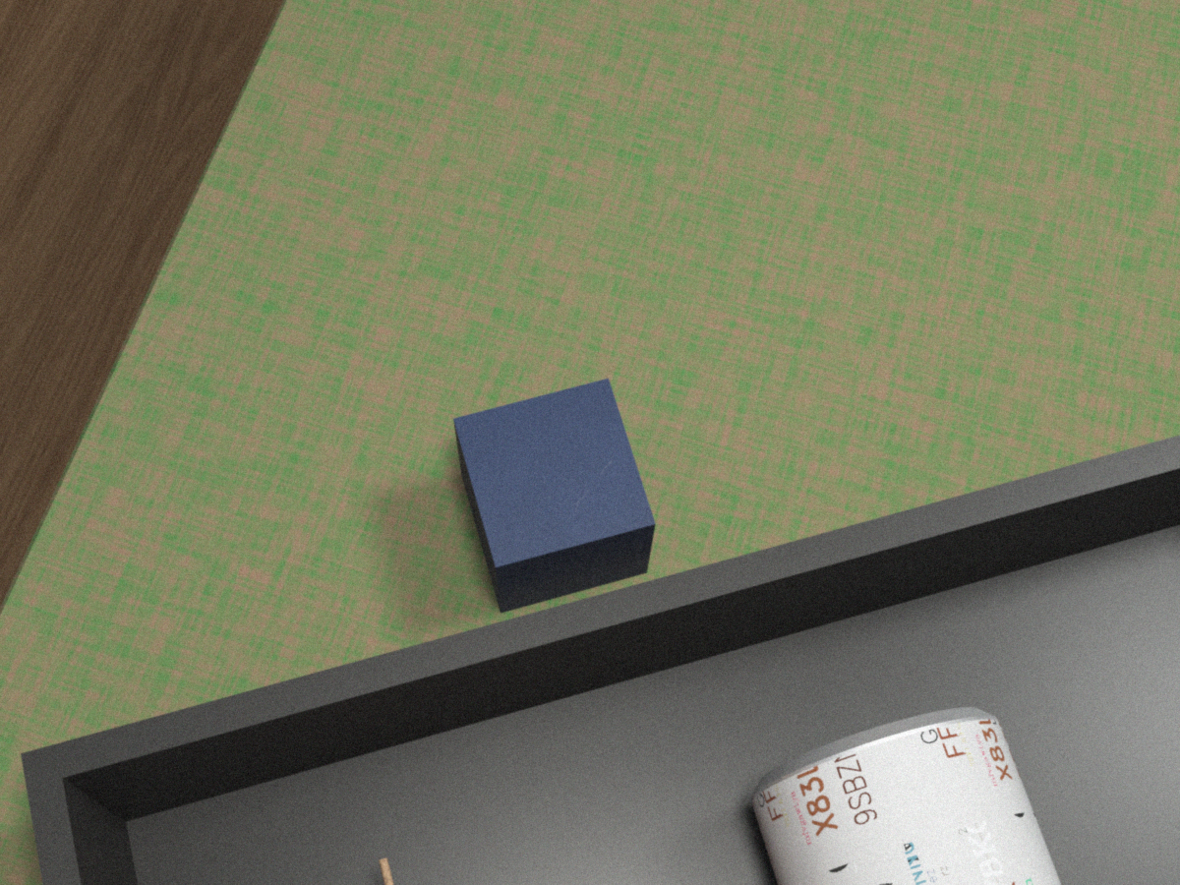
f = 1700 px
Depth comparison of pixel column 1107, row 159 and the block at column 555, row 495: the farther is pixel column 1107, row 159.
Between pixel column 52, row 502 and pixel column 528, row 621, the one lying at greater depth is pixel column 52, row 502.
The camera's distance to pixel column 501, row 475 comes out to 20.0 inches.
The range from the camera to pixel column 1041, row 792 is 20.6 inches.
Pixel column 1122, row 722 appears at a camera distance of 20.9 inches.
